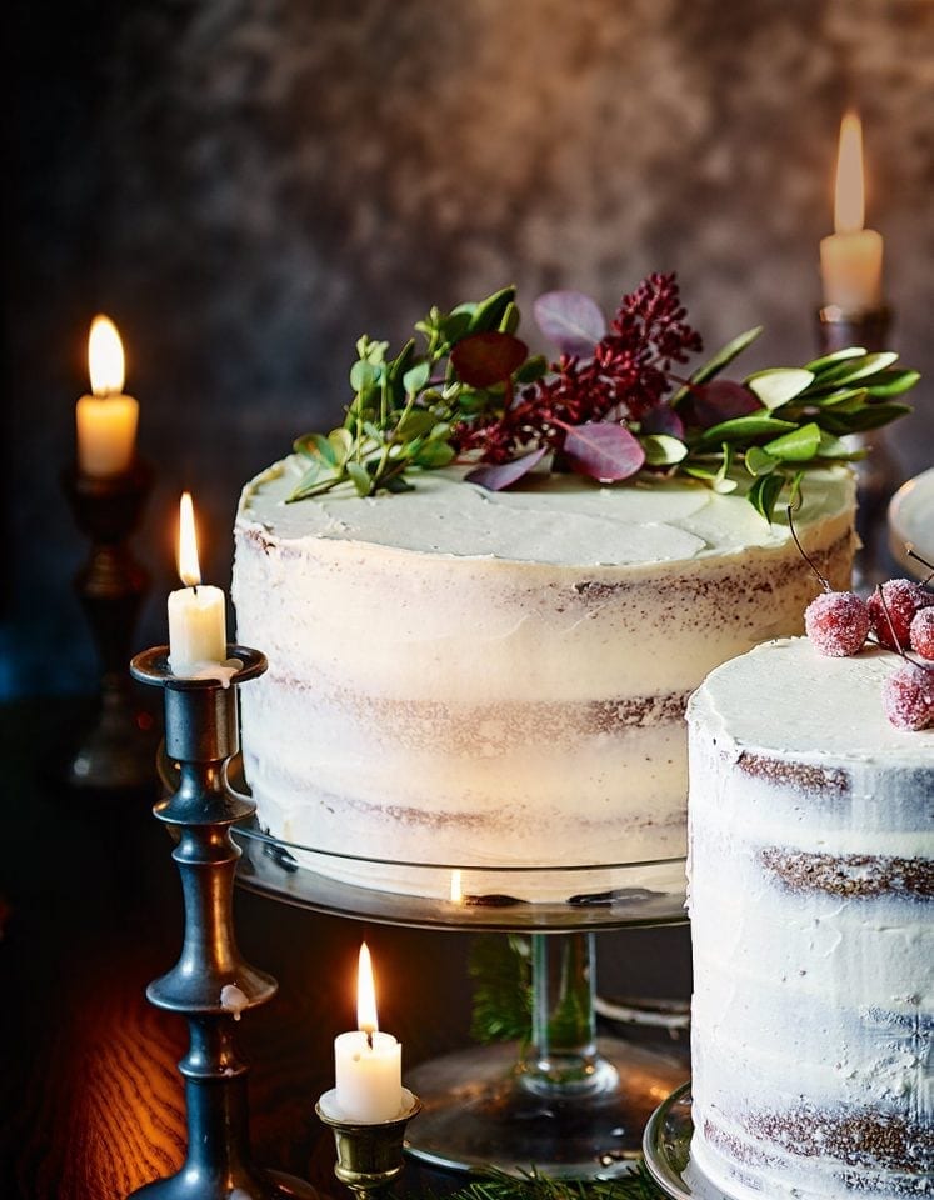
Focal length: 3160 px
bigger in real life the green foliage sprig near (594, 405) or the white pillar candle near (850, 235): the green foliage sprig
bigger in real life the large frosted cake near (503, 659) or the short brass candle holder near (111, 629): the large frosted cake
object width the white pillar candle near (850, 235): 2.6 cm
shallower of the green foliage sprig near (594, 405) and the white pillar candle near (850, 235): the green foliage sprig
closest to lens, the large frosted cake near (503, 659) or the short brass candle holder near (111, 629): the large frosted cake
